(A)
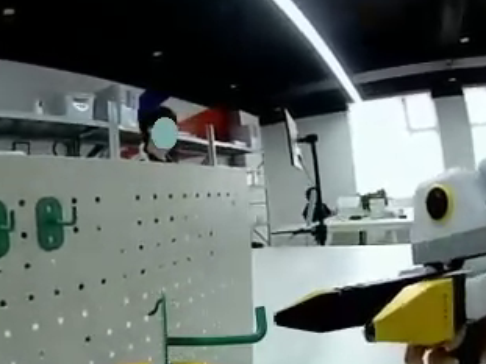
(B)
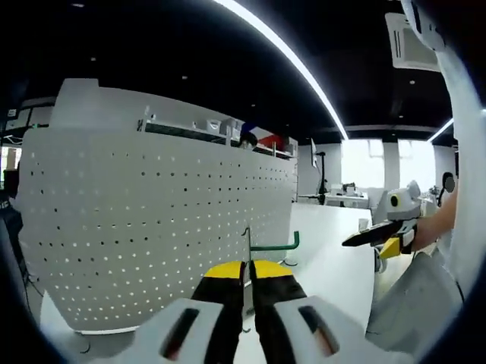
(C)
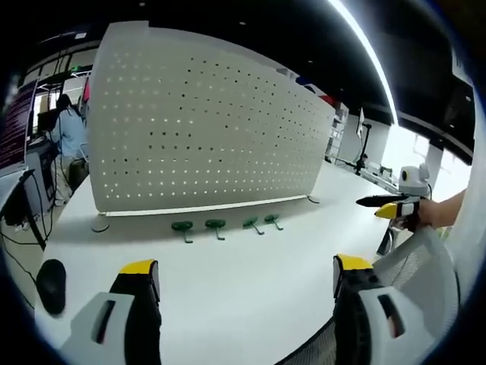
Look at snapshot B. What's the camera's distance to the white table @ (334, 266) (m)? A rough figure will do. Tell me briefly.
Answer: Around 0.5 meters.
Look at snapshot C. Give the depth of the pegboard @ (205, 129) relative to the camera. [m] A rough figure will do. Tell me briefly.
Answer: 0.3 meters from the camera.
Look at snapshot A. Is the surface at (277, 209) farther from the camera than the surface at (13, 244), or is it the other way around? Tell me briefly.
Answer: That would be the surface at (277, 209).
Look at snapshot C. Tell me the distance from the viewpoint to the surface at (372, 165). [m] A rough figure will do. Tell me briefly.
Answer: Close to 2.9 meters.
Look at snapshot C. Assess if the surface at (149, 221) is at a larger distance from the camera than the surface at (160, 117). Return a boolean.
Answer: true
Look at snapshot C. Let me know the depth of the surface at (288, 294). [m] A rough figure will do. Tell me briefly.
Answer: Its depth is about 0.2 meters.
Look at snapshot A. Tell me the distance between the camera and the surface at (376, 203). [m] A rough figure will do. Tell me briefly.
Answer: I'd say 3.9 meters.
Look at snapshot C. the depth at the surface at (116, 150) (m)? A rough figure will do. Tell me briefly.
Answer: The surface at (116, 150) sits about 0.2 meters away.
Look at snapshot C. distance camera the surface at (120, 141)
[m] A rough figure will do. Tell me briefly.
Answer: Its depth is about 0.2 meters.
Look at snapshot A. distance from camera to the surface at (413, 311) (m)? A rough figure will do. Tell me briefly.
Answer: Maybe 0.1 meters.
